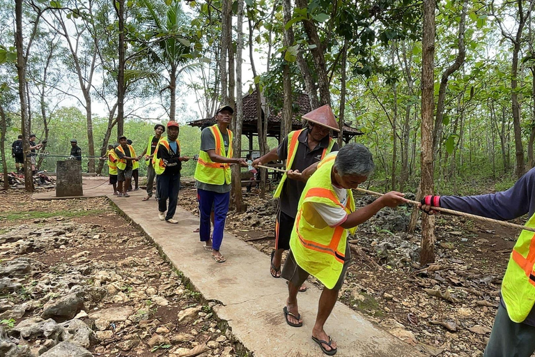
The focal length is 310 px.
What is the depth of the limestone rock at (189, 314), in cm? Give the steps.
Edges: (177, 315), (200, 311)
Physical span ≈ 18.9 cm
Span in pixels = √((200 − 177)² + (315 − 311)²) = 23 px
Depth = focal length × physical span / span in pixels = 310 × 18.9 / 23 = 254.7 cm
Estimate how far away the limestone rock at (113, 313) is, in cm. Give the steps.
Edges: (89, 317), (133, 312)
Physical span ≈ 36.3 cm
Span in pixels = √((133 − 89)² + (317 − 312)²) = 44 px
Depth = focal length × physical span / span in pixels = 310 × 36.3 / 44 = 255.8 cm
